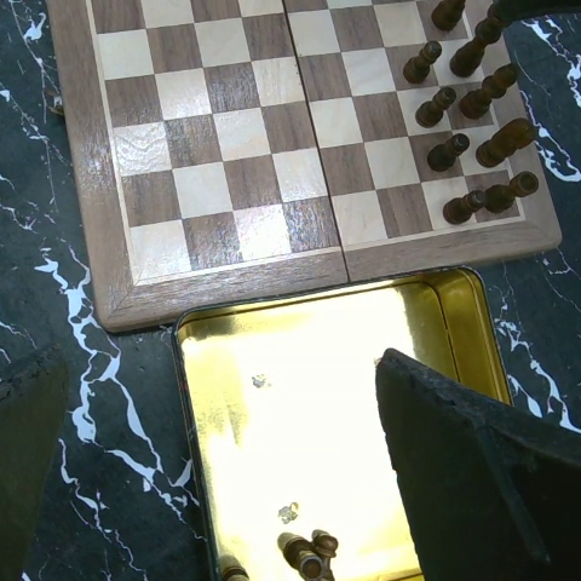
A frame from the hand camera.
If the gripper moves 100 millimeters in the direction it points, is it still short of the dark pawn near (418, 67), or not? True or false?
True

What lateral offset separates the gold tray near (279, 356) from the gripper's fingertips (millimetres)? Roughly is fine. Answer in a sentence.
The sideways correction needed to align the end effector with the gold tray is 32 millimeters right.

Please estimate the fingertips' distance from the board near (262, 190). (Unit: millimetres) Roughly is fine. Answer in a sentence.
The gap between the jaw tips and the board is about 176 millimeters.

How far away along the pointing direction is the gold tray from the gripper fingertips (millimetres)? Roughly is fine. Answer in a sentence.
The approach depth from the fingertips to the gold tray is about 90 millimeters.

